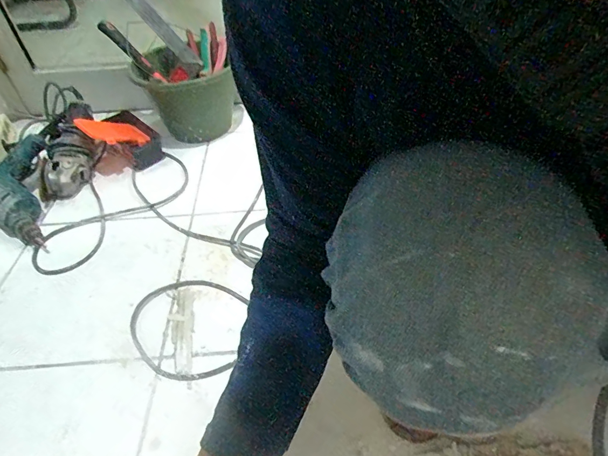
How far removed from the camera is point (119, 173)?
853 mm

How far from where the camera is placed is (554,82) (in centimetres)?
27.1

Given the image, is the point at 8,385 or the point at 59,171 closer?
the point at 8,385

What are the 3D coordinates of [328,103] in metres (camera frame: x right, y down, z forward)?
(0.019, -0.095, 0.294)

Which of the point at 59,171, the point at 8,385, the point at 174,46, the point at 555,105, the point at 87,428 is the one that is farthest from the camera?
the point at 174,46

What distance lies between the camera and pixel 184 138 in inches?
35.18

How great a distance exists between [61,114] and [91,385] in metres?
0.615

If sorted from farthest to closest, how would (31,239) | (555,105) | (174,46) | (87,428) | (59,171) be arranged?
(174,46), (59,171), (31,239), (87,428), (555,105)

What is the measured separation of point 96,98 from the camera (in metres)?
0.956

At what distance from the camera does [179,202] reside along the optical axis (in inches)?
30.70

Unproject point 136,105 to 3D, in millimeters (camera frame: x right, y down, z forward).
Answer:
(-480, -350, 1111)

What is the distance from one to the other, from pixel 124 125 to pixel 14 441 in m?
0.614

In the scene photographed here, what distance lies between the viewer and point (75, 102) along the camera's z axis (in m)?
0.887

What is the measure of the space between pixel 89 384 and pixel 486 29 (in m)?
0.601

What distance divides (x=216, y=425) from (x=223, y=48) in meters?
0.847

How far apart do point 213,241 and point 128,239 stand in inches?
6.10

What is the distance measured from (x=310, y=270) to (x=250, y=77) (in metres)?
0.165

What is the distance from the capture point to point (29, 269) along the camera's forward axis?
2.209ft

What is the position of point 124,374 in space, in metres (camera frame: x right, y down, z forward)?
(-0.245, 0.200, 0.529)

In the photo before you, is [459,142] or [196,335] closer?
[459,142]

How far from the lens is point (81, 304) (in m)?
0.614

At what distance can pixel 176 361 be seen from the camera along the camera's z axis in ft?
1.770

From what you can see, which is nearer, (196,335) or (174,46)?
(196,335)
